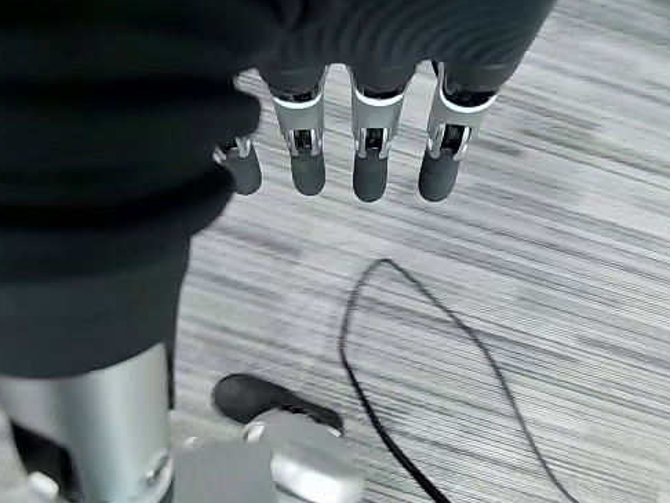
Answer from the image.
Q: How far from the camera would you say the surface at (33,149) is, in inches?
A: 2.0 inches.
Q: How far does the camera sit from the surface at (524,425), in inches?
A: 23.8 inches.
Q: Depth of the surface at (571,470) from the viewer, in inches?
A: 23.5 inches.
Q: From the viewpoint of this shot, is the surface at (600,204) under 60 inches away?
A: Yes.
